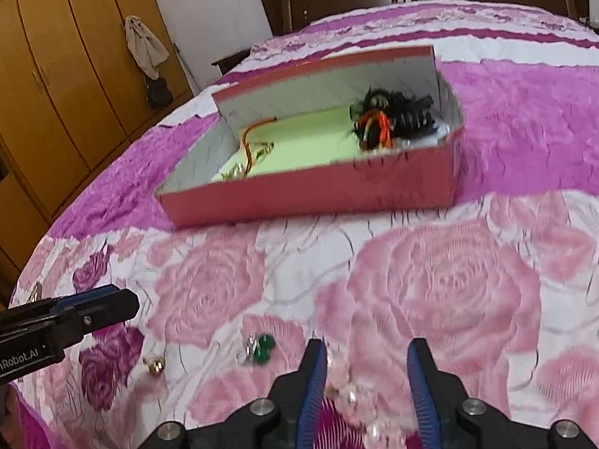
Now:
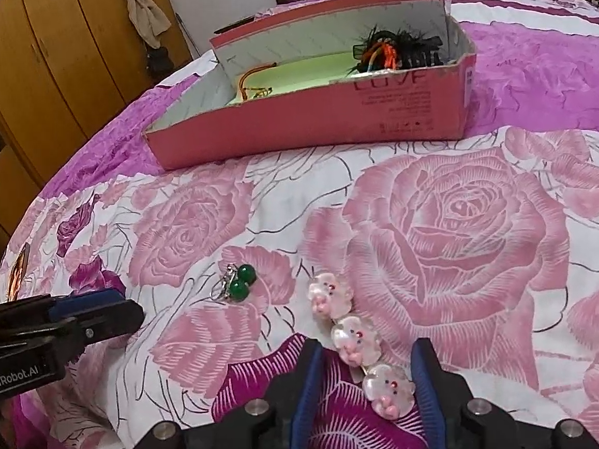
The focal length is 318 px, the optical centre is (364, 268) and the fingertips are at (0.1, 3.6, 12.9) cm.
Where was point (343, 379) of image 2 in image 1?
[350, 429]
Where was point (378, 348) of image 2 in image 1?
[375, 408]
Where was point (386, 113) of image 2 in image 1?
[382, 187]
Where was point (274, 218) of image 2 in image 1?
[287, 290]
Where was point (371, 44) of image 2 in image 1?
[366, 107]
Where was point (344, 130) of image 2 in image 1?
[345, 203]
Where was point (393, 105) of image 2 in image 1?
[389, 180]
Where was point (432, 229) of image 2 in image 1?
[423, 302]
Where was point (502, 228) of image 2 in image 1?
[482, 300]
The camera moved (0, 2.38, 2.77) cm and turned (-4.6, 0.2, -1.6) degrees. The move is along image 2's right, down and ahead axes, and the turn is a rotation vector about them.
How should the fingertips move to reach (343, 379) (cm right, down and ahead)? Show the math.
Same point in image 1: (350, 429)
Lens distortion: too large to triangulate
Estimated depth: about 11.0 cm
Right of the camera: about -0.8 cm
Down from the camera: about 4.0 cm
Offset = (right, down, depth) - fingertips = (-0.8, 4.0, 11.0) - (0.1, 3.6, 12.9) = (-0.9, 0.4, -1.9) cm
Would closing now pinch that exact spot? yes
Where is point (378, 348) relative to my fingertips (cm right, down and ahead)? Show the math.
Same point in image 1: (375, 408)
Lens distortion: too large to triangulate
Estimated depth: about 11.4 cm
Right of the camera = (x - centre x) * depth / focal length = (378 - 364) * 11.4 / 318 = 0.5 cm
Down from the camera = (y - centre y) * depth / focal length = (348 - 268) * 11.4 / 318 = 2.9 cm
Offset = (right, down, depth) - fingertips = (0.5, 2.9, 11.4) - (0.1, 3.6, 12.9) = (0.4, -0.7, -1.5) cm
Would closing now pinch that exact spot? maybe
